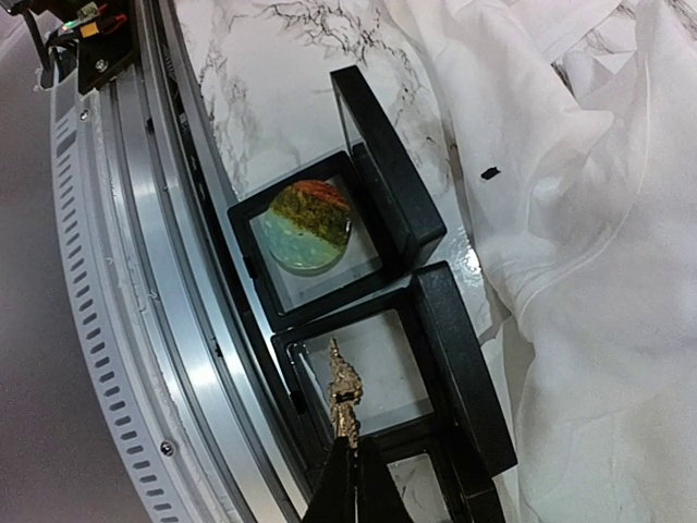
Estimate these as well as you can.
Calculate the distance from the spot at 547,232 to the spot at 476,441. (in centimetres) ~9.5 cm
Could you estimate how far the spot at 476,441 is from the camera, in centimetres? ~9.7 cm
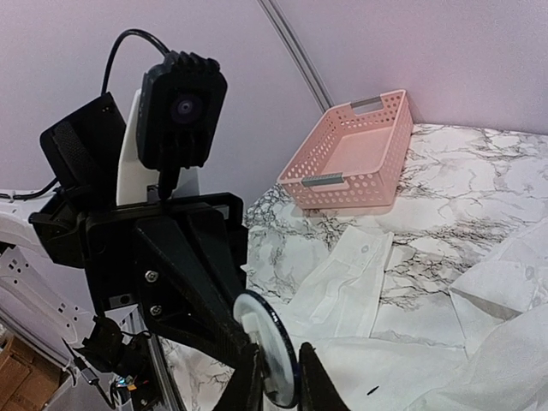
Calculate the distance from the spot at 181,146 to the spot at 419,271. (in centimetres) ~32.9 cm
Could you estimate how far the spot at 181,146 is from the camera, in centimetres? ~13.0 cm
